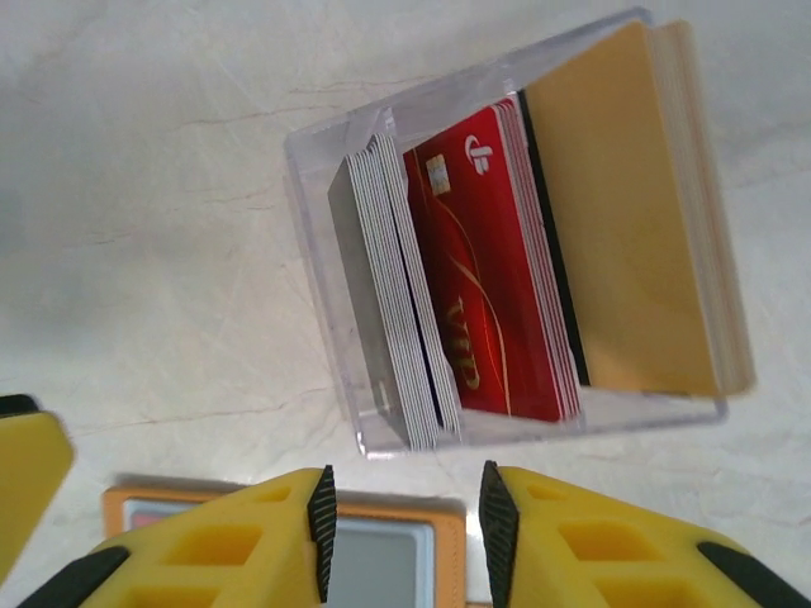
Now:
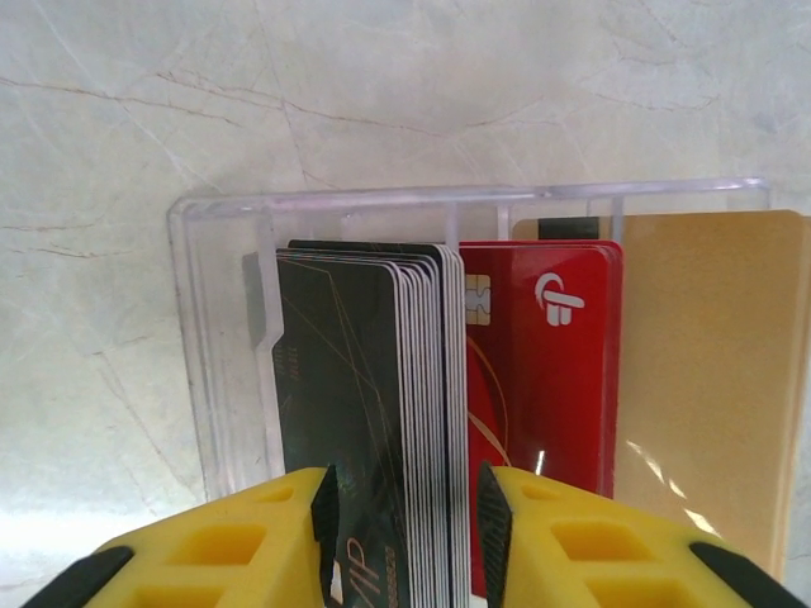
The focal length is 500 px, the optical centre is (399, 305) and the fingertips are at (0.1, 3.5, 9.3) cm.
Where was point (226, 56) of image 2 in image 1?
[325, 67]
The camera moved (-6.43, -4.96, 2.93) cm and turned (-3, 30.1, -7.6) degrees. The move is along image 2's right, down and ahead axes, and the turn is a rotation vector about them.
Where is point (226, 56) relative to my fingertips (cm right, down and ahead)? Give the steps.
Same point in image 1: (325, 67)
Lens distortion: small
Corrected for the turn = (325, 67) rotated by (3, -30.1, 7.6) degrees = (43, -61)
Disparity in x = 43 - 226 = -183 px
Pixels from centre = 43 - 399 = -356 px
Depth = (focal length · move right - pixels from centre · move ahead) / disparity = (500 · (-6.43) - (-356) · 2.93) / (-183) = (-3215 - (-1043.08)) / (-183) = -2171.92 / (-183) = 11.9 cm
Right of the camera = (x - centre x) · depth / focal length = (226 - 399) · 11.9 / 500 = -4.1 cm
Down from the camera = (y - centre y) · depth / focal length = (56 - 305) · 11.9 / 500 = -5.9 cm
Offset = (right, down, depth) - fingertips = (-4.1, -5.9, 11.9) - (0.1, 3.5, 9.3) = (-4.2, -9.4, 2.6) cm
Between the fingers? no
